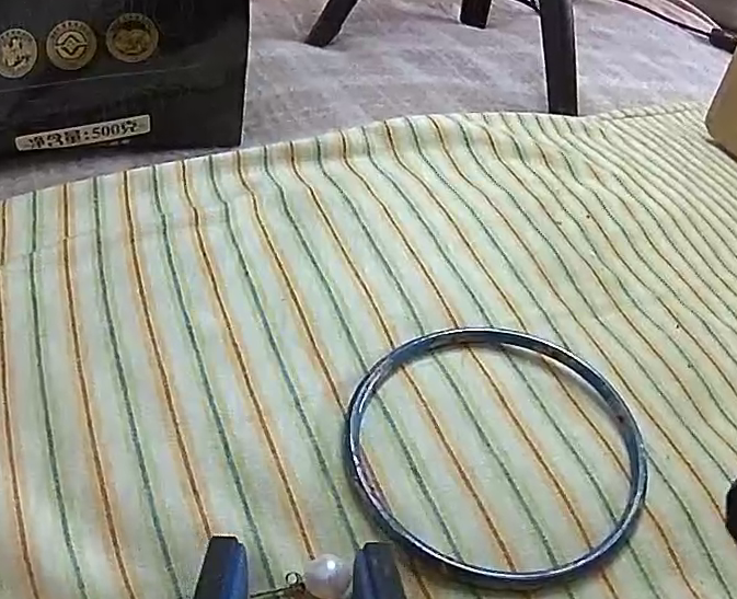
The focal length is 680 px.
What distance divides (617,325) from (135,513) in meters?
0.138

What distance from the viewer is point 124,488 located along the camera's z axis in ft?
0.406

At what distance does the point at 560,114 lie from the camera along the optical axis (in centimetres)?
29.5

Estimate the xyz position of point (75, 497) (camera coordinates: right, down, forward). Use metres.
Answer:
(-0.058, 0.038, 0.120)

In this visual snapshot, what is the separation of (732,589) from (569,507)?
0.045 metres

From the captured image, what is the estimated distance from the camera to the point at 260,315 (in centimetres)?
16.5

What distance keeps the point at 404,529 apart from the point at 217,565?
39mm

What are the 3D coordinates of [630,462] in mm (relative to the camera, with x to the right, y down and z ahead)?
(63, 37, 148)

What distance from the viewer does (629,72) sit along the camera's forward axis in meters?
0.366

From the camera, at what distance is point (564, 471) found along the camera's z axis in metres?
0.143

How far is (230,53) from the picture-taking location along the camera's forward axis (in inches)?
8.26

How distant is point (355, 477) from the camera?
5.27 inches

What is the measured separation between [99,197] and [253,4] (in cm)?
21.6

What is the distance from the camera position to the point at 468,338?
0.169m

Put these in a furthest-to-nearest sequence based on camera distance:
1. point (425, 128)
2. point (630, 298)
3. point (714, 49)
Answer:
point (714, 49), point (425, 128), point (630, 298)

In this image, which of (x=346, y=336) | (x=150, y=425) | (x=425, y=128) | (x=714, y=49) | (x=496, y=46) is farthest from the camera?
(x=714, y=49)

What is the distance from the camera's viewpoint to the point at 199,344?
15.5cm

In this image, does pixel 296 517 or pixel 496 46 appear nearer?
pixel 296 517

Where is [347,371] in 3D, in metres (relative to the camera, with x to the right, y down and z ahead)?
(-0.005, 0.017, 0.157)

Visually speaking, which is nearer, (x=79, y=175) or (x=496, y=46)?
(x=79, y=175)

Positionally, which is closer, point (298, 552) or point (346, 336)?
point (298, 552)

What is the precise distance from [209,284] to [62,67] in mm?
94

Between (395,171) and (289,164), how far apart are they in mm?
35
